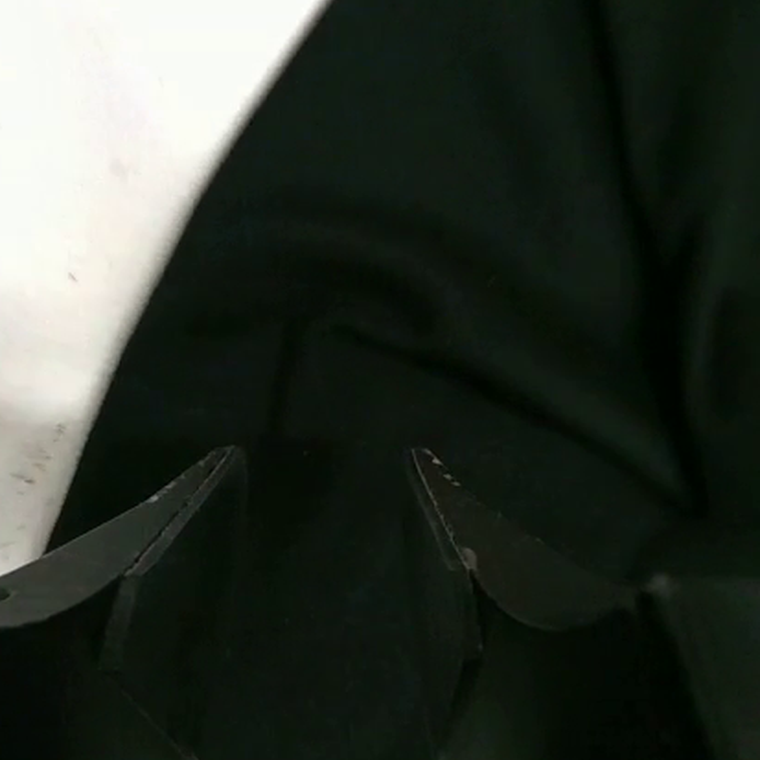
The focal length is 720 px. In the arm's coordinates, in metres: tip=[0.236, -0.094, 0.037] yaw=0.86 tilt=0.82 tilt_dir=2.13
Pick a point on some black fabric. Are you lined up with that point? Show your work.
Black fabric: at (573, 218)
Where the gripper would land if it went straight down: (292, 445)
Error right in the image: about 0.072 m
Error up in the image: about 0.054 m
Image right, in the arm's axes = (cos(yaw), sin(yaw)) = (cos(0.86), sin(0.86)) = (0.652, 0.758)
Image up, in the arm's axes = (-sin(yaw), cos(yaw)) = (-0.758, 0.652)
Move = error right * image right + error up * image up = 0.072 * (0.652, 0.758) + 0.054 * (-0.758, 0.652) = (0.006, 0.090) m
Goal = tip + move = (0.236, -0.094) + (0.006, 0.090) = (0.242, -0.004) m
Length of the move = sqrt(0.006^2 + 0.090^2) = 0.090 m
Lined up (within 0.02 m)? 0.090 >= 0.02, so no
